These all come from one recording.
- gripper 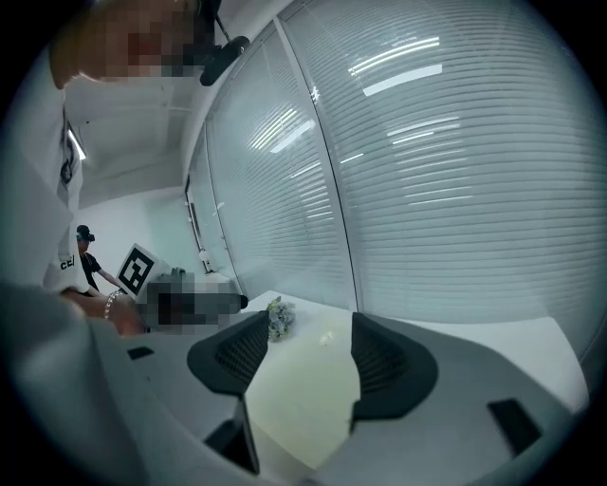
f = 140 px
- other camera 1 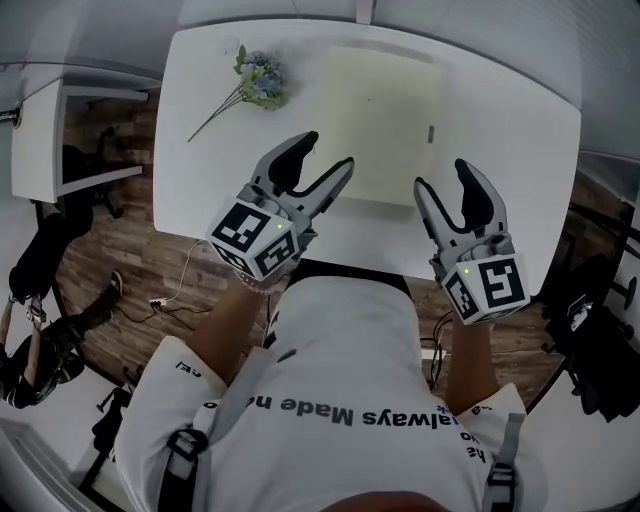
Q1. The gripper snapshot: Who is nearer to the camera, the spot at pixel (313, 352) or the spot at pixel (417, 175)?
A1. spot at pixel (417, 175)

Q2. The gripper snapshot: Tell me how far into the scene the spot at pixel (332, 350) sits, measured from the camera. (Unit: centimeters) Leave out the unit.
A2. 32.9

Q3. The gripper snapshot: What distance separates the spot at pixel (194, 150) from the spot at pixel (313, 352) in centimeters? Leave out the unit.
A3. 226.7

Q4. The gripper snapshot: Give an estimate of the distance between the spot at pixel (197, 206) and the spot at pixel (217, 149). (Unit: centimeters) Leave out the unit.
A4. 111.5

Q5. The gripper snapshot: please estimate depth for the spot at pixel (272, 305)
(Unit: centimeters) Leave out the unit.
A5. 44.5

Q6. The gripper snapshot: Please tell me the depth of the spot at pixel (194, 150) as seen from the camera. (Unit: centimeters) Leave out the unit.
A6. 136.3

